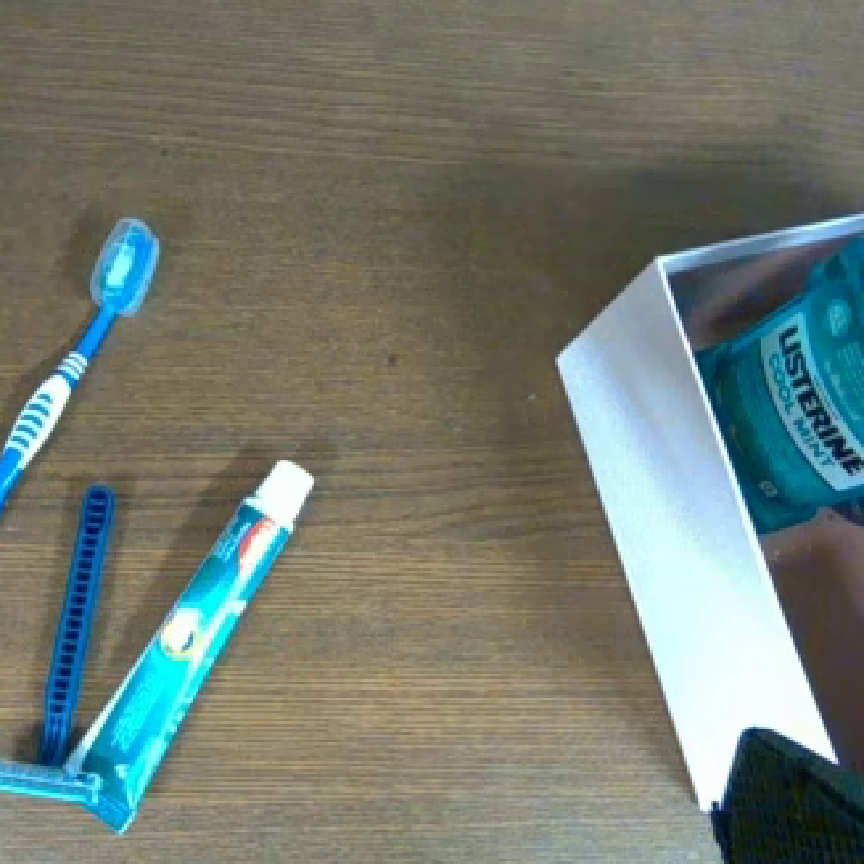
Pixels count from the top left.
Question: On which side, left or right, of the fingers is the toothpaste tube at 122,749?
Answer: left

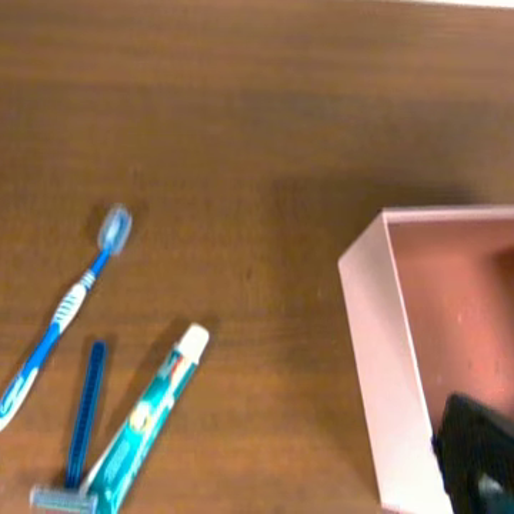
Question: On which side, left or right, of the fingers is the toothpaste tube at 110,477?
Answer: left

